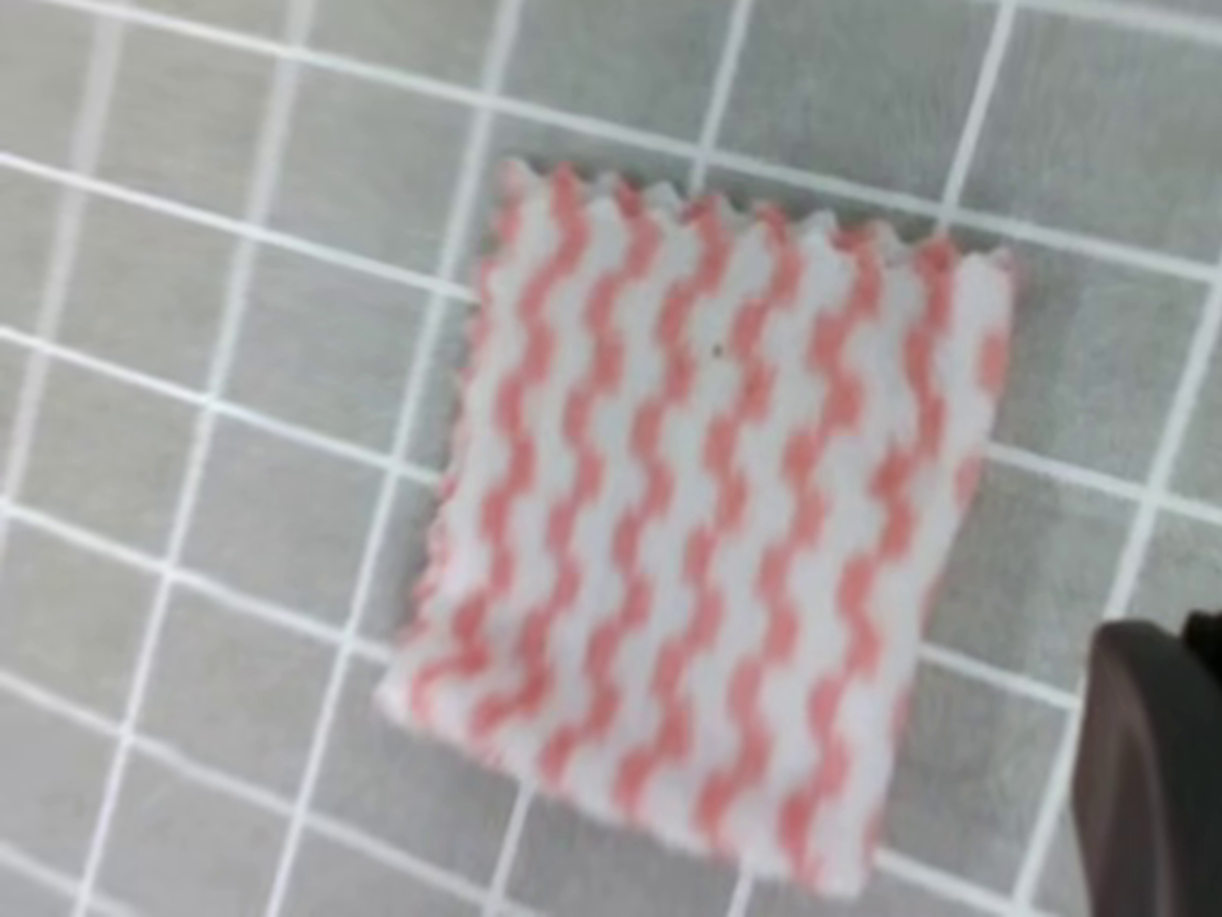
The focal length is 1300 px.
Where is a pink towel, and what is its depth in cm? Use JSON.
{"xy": [722, 434], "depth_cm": 26.1}
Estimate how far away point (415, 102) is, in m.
0.286
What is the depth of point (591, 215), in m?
0.272
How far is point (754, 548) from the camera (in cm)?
25.9
